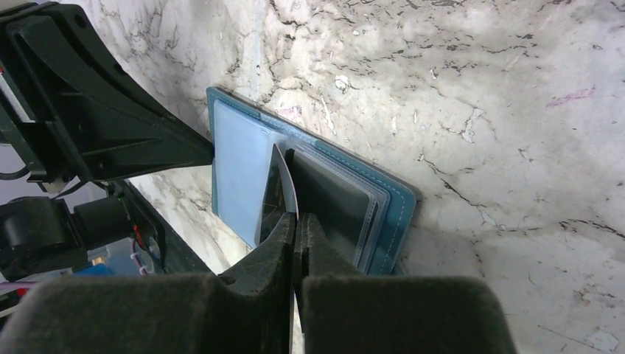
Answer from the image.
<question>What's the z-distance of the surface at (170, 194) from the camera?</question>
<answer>Seen from the camera, the surface at (170, 194) lies at a depth of 33.7 centimeters.</answer>
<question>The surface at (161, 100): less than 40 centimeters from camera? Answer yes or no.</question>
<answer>Yes.</answer>
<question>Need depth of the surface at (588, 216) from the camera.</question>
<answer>The distance between the lens and the surface at (588, 216) is 9.4 centimeters.</answer>
